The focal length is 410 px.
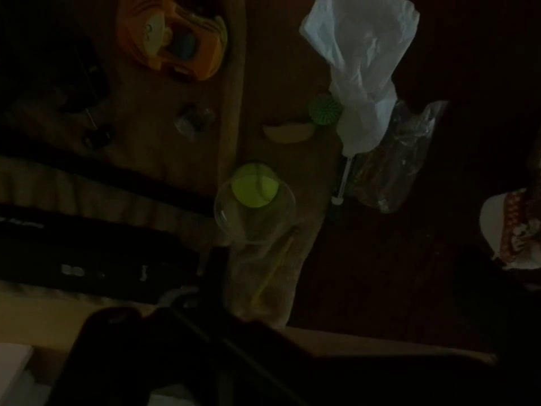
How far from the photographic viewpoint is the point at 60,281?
1.881ft

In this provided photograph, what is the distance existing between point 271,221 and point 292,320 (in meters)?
0.216

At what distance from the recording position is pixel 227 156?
0.541 metres

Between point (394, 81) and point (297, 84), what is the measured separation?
12.1cm

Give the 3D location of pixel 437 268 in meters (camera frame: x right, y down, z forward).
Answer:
(0.271, 0.106, 0.676)

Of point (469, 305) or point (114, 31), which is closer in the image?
point (469, 305)

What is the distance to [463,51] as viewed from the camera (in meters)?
0.497

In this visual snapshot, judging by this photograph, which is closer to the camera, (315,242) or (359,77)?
(359,77)

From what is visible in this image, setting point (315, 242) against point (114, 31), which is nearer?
point (114, 31)

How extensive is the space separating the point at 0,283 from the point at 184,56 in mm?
463

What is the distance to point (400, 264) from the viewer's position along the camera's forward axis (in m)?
0.670

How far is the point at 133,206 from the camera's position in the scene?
0.590 meters

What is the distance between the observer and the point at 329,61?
0.449 m

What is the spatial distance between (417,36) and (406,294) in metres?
0.415

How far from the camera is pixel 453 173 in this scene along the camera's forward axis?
1.921 ft

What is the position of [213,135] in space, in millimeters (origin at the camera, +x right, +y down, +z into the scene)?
(-74, -88, 539)

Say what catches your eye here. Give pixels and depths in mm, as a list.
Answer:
- long black box [43,245]: 538 mm
- tan cloth [277,307]: 690 mm
- yellow stick [272,271]: 651 mm
- tennis ball [253,182]: 514 mm
- orange toy [173,43]: 439 mm
- spiky green ball [325,109]: 501 mm

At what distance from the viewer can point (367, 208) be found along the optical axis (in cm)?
61.2
